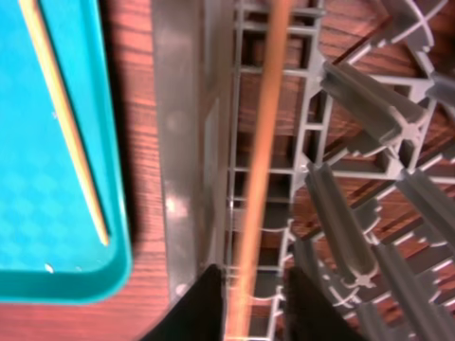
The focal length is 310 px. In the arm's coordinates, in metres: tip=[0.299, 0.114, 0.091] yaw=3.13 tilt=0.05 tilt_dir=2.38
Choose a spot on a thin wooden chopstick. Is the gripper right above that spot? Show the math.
Thin wooden chopstick: pixel (69, 133)
Where the gripper would land: (248, 165)
Offset right in the picture ≈ -0.097 m
Offset up in the picture ≈ 0.016 m
Picture right, in the arm's axes = (cos(yaw), sin(yaw)) = (cos(3.13), sin(3.13)) = (-1.000, 0.012)
Picture up, in the arm's axes = (-sin(yaw), cos(yaw)) = (-0.012, -1.000)
Move = offset right * picture right + offset up * picture up = -0.097 * (-1.000, 0.012) + 0.016 * (-0.012, -1.000) = (0.097, -0.017) m
New position = tip + move = (0.299, 0.114) + (0.097, -0.017) = (0.396, 0.097) m
Distance to move = sqrt(0.097^2 + (-0.017)^2) = 0.098 m
Lined up (within 0.02 m)? 0.098 >= 0.02, so no
